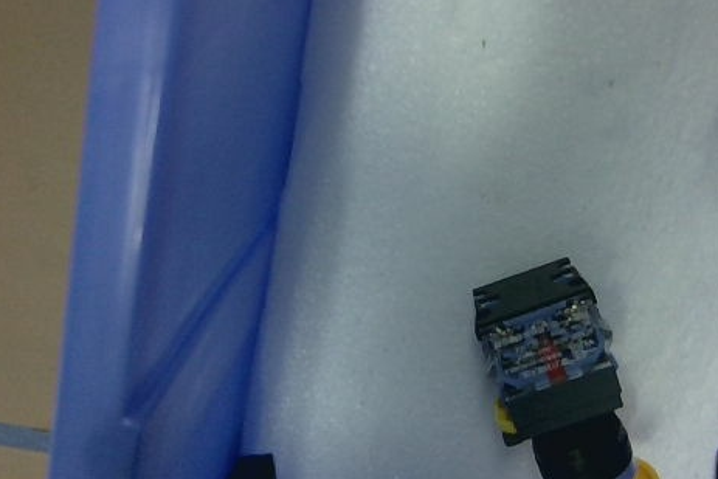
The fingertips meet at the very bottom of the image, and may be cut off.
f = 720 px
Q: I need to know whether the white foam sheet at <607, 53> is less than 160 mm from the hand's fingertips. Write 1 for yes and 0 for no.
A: 1
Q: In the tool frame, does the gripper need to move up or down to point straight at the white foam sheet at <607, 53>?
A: up
